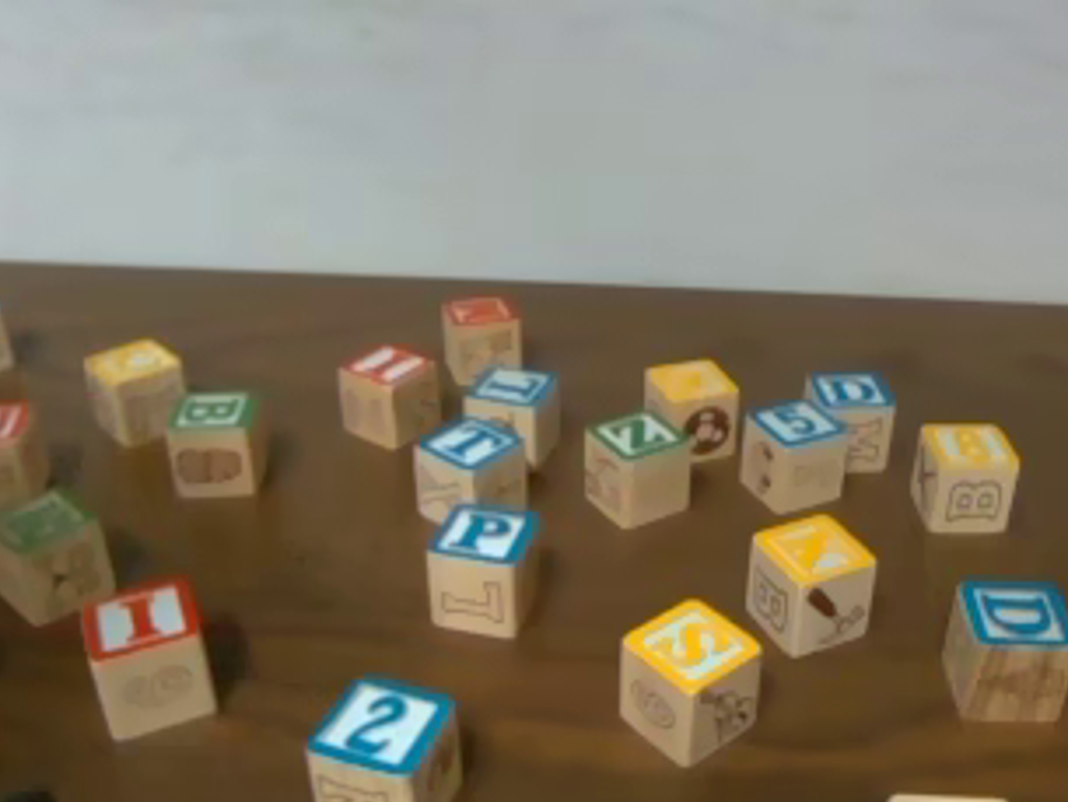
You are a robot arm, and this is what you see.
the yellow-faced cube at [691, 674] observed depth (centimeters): 30.7
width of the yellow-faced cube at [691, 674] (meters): 0.046
